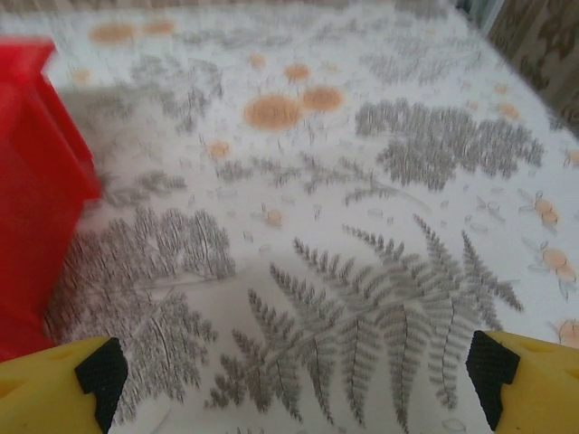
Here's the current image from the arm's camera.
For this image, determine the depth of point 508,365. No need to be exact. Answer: Approximately 0.08 m
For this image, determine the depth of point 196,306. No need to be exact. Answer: Approximately 0.17 m
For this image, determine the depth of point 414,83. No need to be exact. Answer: Approximately 0.28 m
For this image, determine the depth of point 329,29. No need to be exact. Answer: Approximately 0.33 m
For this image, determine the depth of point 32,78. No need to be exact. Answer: Approximately 0.14 m
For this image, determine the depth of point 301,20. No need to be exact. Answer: Approximately 0.34 m
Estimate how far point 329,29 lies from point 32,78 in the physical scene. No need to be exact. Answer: Approximately 0.26 m
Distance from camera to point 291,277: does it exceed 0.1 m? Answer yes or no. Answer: Yes
